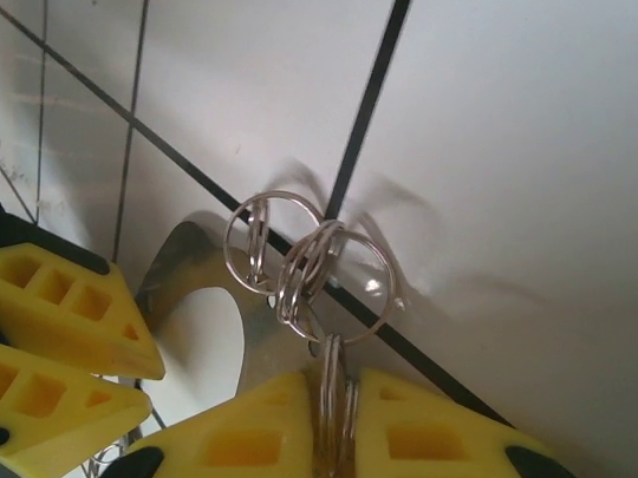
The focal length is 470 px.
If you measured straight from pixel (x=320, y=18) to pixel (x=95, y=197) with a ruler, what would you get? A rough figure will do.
143 mm

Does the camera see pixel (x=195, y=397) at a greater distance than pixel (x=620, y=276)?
Yes

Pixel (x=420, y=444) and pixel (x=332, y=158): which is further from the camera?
Pixel (x=332, y=158)

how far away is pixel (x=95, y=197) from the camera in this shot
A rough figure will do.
200 mm

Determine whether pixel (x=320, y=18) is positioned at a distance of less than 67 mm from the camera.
No

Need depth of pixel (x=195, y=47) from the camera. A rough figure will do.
133 mm

